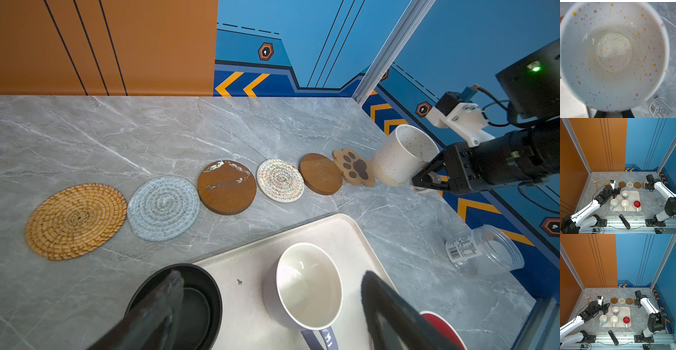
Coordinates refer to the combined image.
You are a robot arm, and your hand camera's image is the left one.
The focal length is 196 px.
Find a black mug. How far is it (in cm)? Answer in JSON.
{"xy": [197, 309], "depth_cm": 25.5}
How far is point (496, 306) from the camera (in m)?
0.400
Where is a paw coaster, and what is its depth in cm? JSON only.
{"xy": [353, 166], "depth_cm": 52.1}
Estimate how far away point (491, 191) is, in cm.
52.9
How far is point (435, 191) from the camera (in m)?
0.576
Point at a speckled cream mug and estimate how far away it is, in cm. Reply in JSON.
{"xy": [400, 155], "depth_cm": 35.6}
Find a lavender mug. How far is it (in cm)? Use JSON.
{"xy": [305, 291], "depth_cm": 30.2}
